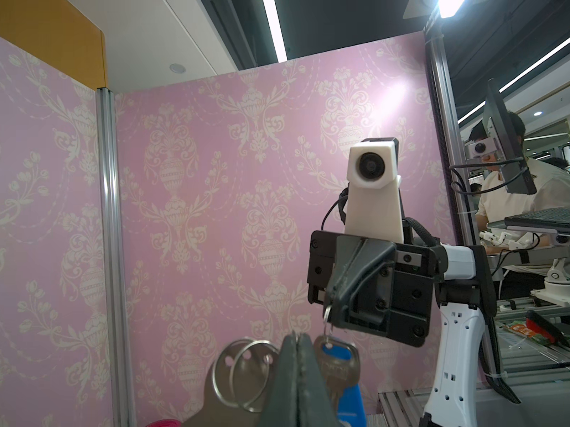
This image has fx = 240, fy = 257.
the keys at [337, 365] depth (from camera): 11.7 centimetres.
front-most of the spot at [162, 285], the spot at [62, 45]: The spot at [162, 285].
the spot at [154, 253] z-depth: 75.5 centimetres.
